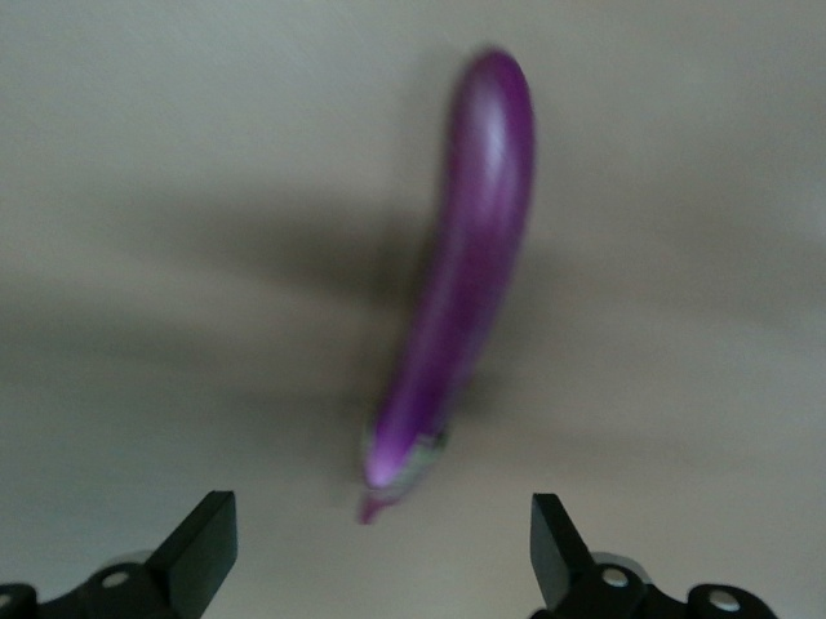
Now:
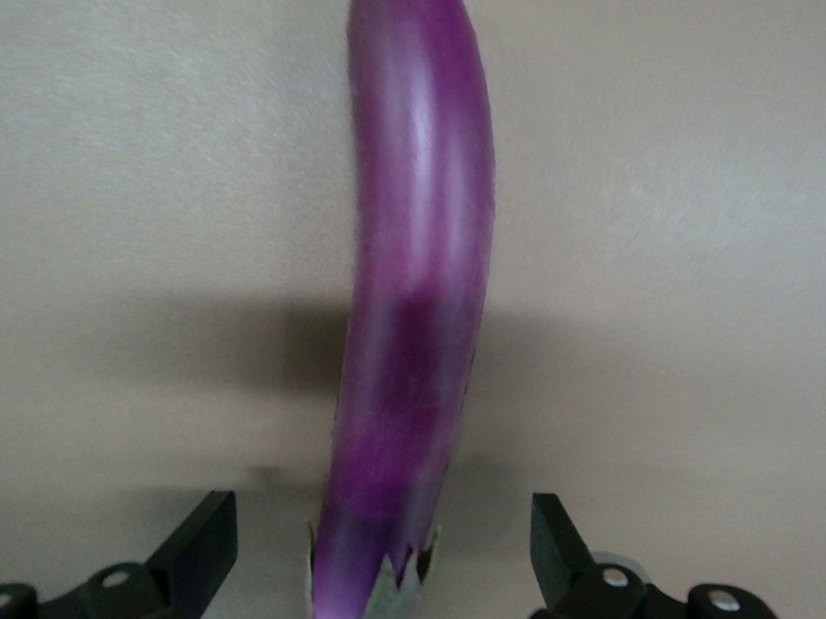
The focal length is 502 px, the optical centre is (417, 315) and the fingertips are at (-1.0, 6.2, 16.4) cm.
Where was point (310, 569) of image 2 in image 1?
[373, 433]
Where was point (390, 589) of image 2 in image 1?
[423, 449]
